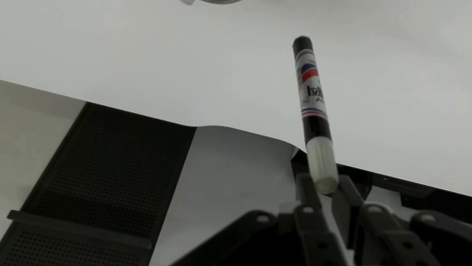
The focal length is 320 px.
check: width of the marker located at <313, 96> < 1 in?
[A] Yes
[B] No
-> A
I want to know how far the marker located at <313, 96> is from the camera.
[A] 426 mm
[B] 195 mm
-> B
